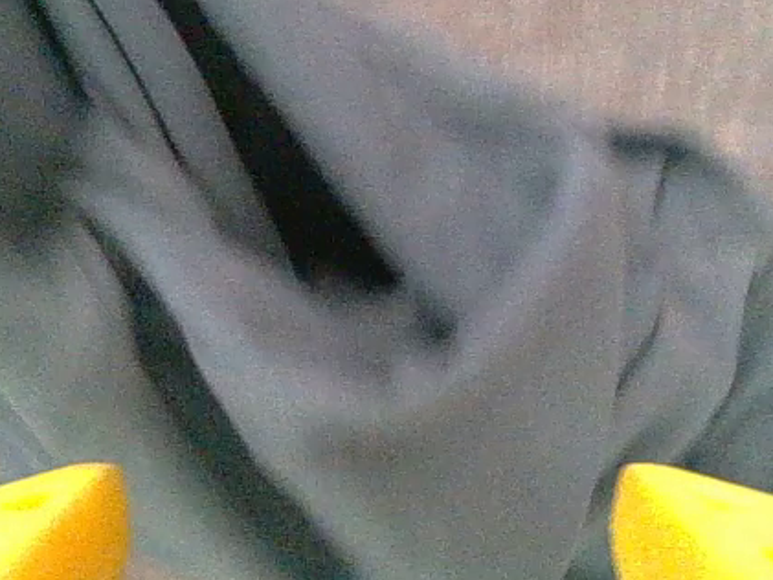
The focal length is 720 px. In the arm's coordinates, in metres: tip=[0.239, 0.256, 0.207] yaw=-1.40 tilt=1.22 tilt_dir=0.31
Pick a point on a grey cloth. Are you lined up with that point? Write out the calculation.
Grey cloth: pixel (8, 120)
Spot straight below the gripper: below the image
Error right in the image ~ -0.061 m
Error up in the image ~ 0.066 m
Image right, in the arm's axes = (cos(yaw), sin(yaw)) = (cos(-1.40), sin(-1.40)) = (0.170, -0.985)
Image up, in the arm's axes = (-sin(yaw), cos(yaw)) = (0.985, 0.170)
Move = error right * image right + error up * image up = -0.061 * (0.170, -0.985) + 0.066 * (0.985, 0.170) = (0.055, 0.071) m
Goal = tip + move = (0.239, 0.256) + (0.055, 0.071) = (0.294, 0.327) m
Distance to move = sqrt(0.055**2 + 0.071**2) = 0.090 m
Lined up (within 0.02 m)? 0.090 >= 0.02, so no
